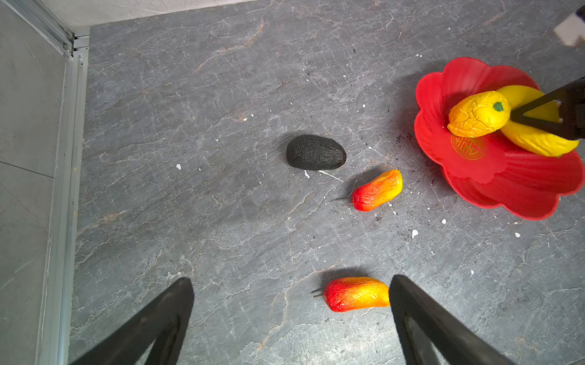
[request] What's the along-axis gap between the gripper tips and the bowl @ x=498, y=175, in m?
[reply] 0.233 m.
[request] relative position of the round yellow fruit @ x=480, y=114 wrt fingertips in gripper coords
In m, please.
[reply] 0.286 m to the right, 0.026 m up, 0.248 m forward.
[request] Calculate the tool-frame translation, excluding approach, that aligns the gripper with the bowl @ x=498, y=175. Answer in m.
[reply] 0.341 m to the right, 0.063 m down.
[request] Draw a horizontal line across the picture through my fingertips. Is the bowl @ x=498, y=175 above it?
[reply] Yes.
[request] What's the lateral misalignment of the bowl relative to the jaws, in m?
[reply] 0.341 m to the right.
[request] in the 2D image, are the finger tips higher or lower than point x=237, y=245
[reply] Lower.
